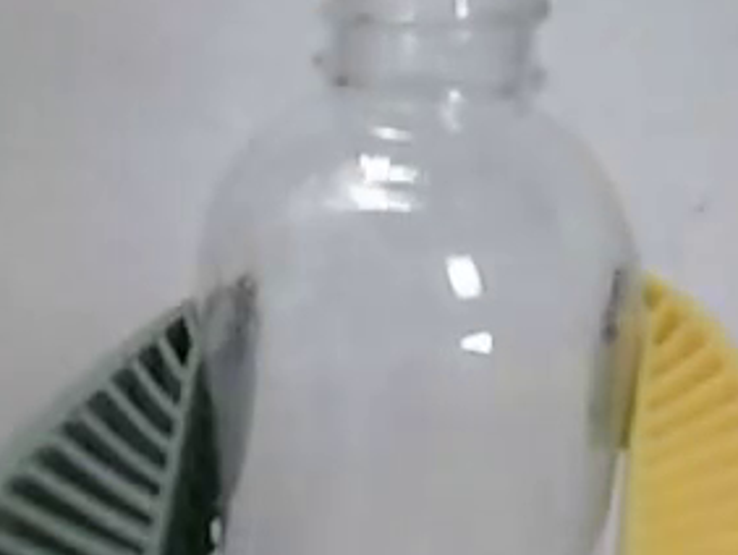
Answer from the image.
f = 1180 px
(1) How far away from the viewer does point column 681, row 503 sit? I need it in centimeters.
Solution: about 12.2 centimeters
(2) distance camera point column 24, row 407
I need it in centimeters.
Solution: about 25.1 centimeters
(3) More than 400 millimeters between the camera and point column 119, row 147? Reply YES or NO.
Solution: NO
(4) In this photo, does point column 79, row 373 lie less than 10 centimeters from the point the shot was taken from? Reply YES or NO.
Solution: NO
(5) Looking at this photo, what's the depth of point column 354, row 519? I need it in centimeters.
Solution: about 13.5 centimeters
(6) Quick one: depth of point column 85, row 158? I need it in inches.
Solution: about 9.4 inches
